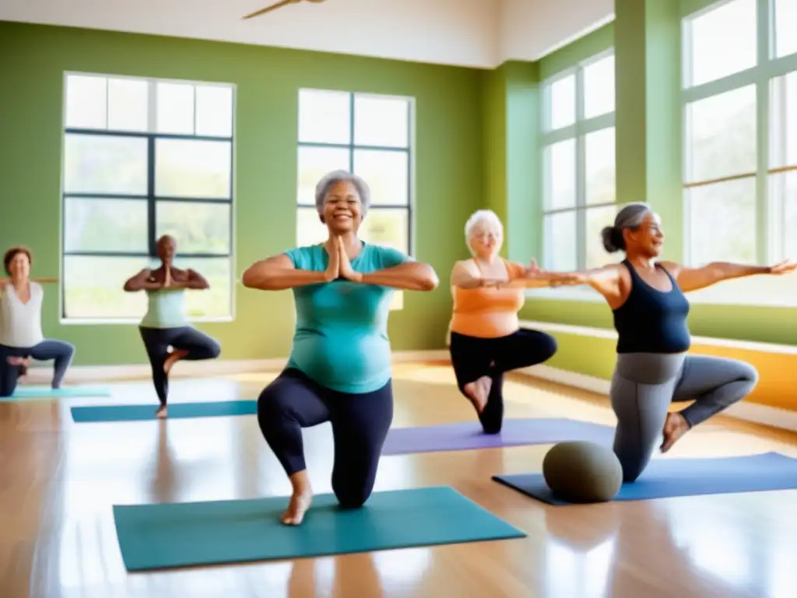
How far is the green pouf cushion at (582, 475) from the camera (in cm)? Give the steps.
Edge pixels: (542, 471), (622, 471)
Physical size ~ 30.0 cm
Size in the image = 622 - 542 = 80 px
Focal length ~ 860 px
Depth = focal length * physical size / size in the image = 860 * 30.0 / 80 = 322.5 cm
